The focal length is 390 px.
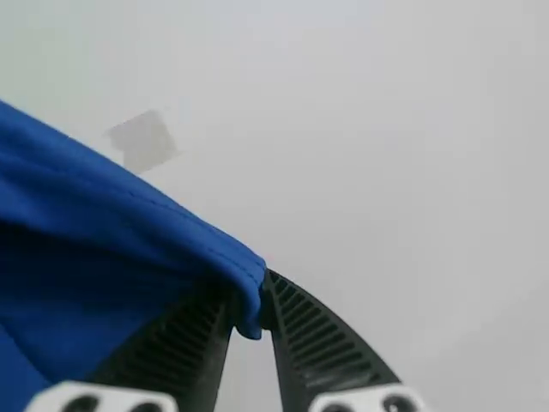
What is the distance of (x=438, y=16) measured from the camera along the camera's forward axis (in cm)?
42.2

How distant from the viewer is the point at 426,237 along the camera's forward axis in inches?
16.68

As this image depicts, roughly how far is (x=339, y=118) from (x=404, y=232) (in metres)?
0.14

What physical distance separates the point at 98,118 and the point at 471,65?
15.81 inches

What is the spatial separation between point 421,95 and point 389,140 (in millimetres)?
60

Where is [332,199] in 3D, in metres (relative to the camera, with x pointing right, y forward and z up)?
(0.053, 0.416, 0.007)

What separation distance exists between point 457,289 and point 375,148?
18.0 centimetres

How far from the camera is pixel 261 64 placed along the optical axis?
1.345 feet

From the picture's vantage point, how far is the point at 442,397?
1.409 ft

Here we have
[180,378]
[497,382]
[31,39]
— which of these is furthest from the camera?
[497,382]

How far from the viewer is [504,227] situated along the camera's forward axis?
42.9 cm

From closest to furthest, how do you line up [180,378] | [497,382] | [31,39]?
[180,378]
[31,39]
[497,382]

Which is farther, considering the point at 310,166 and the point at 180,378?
the point at 310,166

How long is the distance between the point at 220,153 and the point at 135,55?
13.2 cm

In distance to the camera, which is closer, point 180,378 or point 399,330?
point 180,378

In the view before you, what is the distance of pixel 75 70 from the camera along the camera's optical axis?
39.7cm

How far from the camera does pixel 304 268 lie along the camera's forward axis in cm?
41.5

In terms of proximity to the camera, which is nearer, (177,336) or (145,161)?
(177,336)

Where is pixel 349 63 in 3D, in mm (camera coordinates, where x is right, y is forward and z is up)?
(71, 416, 153)

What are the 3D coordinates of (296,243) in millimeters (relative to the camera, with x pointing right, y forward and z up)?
(14, 414, -40)

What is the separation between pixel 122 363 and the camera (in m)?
0.08

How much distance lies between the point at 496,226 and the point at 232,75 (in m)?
0.33

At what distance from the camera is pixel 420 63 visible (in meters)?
0.42
